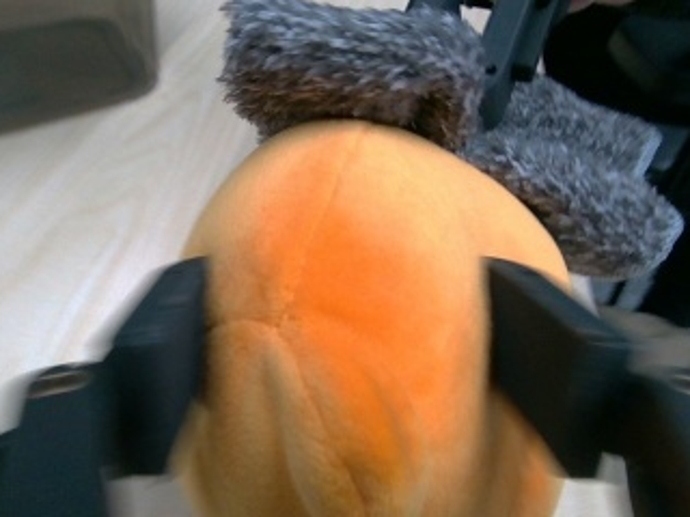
Q: What is the distance between the camera and pixel x=315, y=156? I need it in centimetres. No need to be exact.
A: Its depth is about 10 cm.
Q: Estimate the distance that separates pixel x=16, y=207 and pixel x=315, y=156. I need it in centimetres. No need to be exact.
A: About 20 cm apart.
Q: From the camera's point of view, is pixel x=300, y=52 or pixel x=16, y=207 farther away?
A: The more distant is pixel x=16, y=207.
